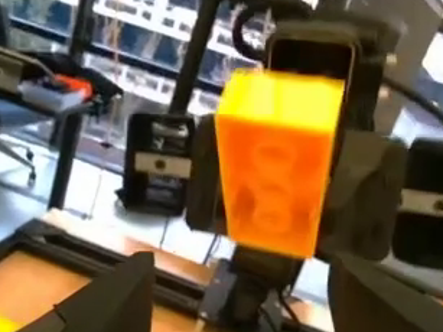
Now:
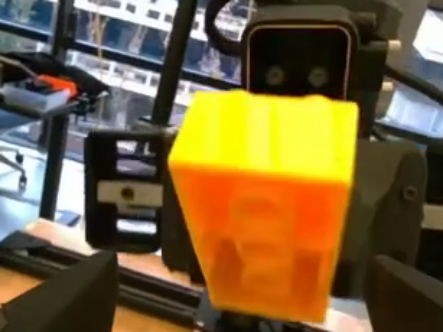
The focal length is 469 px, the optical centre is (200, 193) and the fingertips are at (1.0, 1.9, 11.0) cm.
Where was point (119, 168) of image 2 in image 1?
[152, 144]
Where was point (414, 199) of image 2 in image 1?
[394, 182]
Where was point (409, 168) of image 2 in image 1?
[392, 155]
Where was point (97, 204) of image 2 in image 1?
[134, 172]
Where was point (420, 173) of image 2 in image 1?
[401, 161]
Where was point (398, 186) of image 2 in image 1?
[383, 169]
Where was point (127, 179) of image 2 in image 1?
[160, 153]
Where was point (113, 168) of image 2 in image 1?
[148, 143]
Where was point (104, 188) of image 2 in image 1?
[141, 158]
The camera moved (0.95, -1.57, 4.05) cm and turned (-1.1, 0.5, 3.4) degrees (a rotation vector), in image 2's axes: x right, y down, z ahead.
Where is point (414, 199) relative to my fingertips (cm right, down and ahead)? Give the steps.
In image 1: (394, 182)
Lens distortion: small
With the camera's turn undone = (394, 182) rotated by (1.1, -0.5, -3.4) degrees = (388, 162)
Disparity in y = 162 − 199 = -37 px
Pixels from centre = 162 − 193 = -31 px
Depth = (focal length × move down − pixels from centre × move ahead) ÷ disparity = (469 × (-1.57) − (-31) × 4.05) ÷ (-37) = (-736.33 − (-125.55)) ÷ (-37) = -610.78 ÷ (-37) = 16.5 cm
Right of the camera = (x − centre x) × depth ÷ focal length = (414 − 200) × 16.5 ÷ 469 = 7.5 cm
Down from the camera = (y − centre y) × depth ÷ focal length = (199 − 193) × 16.5 ÷ 469 = 0.2 cm
From the fingertips = (right, down, depth) − fingertips = (7.5, 0.2, 16.5) − (1.0, 1.9, 11.0) = (6.5, -1.7, 5.5) cm
Would the fingertips close on that exact spot? no
